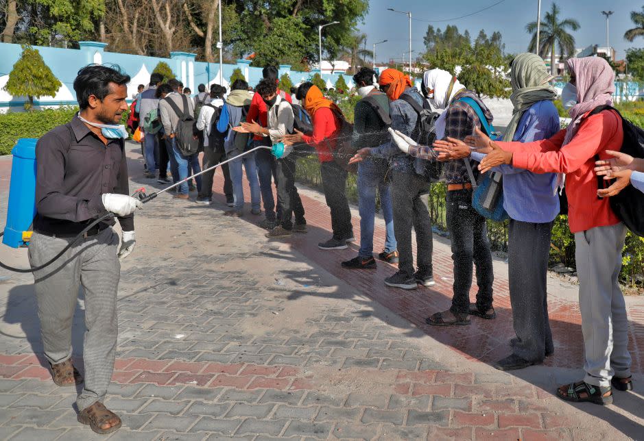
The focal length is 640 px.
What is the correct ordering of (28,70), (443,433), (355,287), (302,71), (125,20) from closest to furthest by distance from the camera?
(443,433), (355,287), (28,70), (125,20), (302,71)

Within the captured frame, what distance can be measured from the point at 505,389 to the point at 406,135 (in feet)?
7.77

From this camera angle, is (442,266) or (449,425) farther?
(442,266)

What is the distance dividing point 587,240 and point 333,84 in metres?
47.3

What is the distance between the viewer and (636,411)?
371cm

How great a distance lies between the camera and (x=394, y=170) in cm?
594

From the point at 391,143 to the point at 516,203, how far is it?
2.07 metres

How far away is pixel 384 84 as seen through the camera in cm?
620

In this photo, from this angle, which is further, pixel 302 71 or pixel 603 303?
pixel 302 71

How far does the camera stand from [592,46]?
450 cm

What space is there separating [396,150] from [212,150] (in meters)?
5.35

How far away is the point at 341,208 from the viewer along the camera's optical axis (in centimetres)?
777

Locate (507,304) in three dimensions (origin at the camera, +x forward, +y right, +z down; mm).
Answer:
(5754, 1668, 757)

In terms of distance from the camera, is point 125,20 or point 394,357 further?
point 125,20

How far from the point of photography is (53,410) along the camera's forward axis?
12.9 feet

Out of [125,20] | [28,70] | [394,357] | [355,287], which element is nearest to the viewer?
[394,357]

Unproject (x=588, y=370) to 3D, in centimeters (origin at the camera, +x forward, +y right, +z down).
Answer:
(382, 159, 90)

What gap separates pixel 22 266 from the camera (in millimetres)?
7398

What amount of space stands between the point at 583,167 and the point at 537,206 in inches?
19.2

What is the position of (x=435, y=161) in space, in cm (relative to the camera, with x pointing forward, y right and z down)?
(555, 99, -52)

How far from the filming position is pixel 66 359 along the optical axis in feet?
13.9

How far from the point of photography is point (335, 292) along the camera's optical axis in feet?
20.6

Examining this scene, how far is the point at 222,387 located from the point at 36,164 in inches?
71.6
